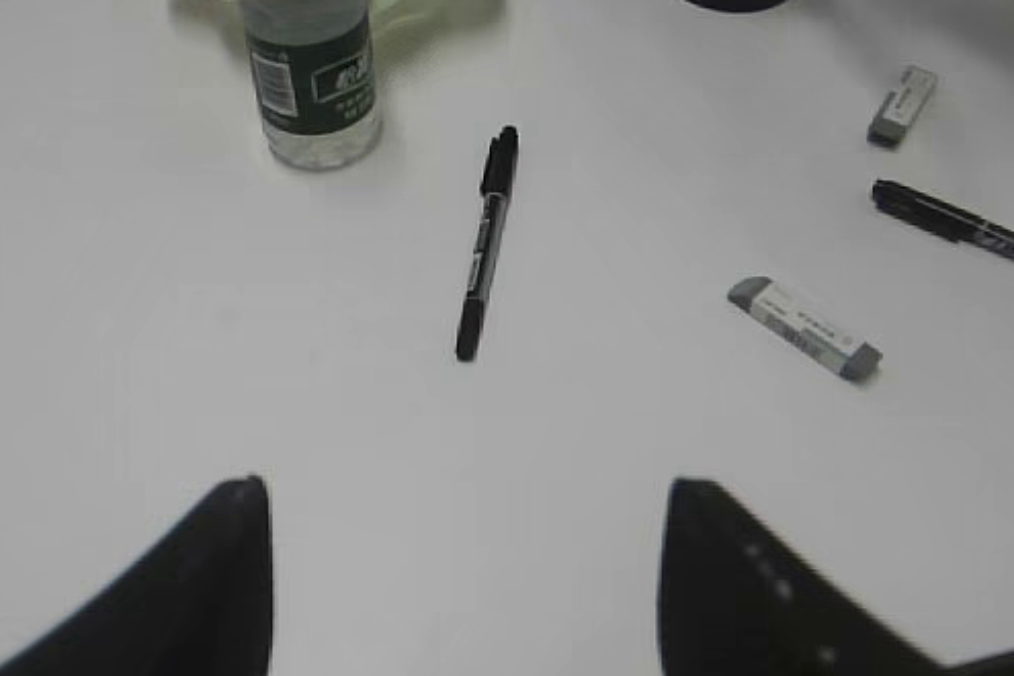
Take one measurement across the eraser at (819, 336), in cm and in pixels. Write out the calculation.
Physical size ≈ 6.4 cm
Opposite edges: (739, 281), (871, 371)
Size in the image = √((871 − 739)² + (371 − 281)²) = 160 px
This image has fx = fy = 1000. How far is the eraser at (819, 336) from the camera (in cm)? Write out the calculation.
Depth = focal length × physical size ÷ size in the image = 1000 × 6.4 ÷ 160 = 40.0 cm
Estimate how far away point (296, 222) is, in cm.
47.9
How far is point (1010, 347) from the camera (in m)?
0.417
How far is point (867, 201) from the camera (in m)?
0.473
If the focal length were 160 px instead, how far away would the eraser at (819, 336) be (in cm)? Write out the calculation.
Depth = focal length × physical size ÷ size in the image = 160 × 6.4 ÷ 160 = 6.4 cm
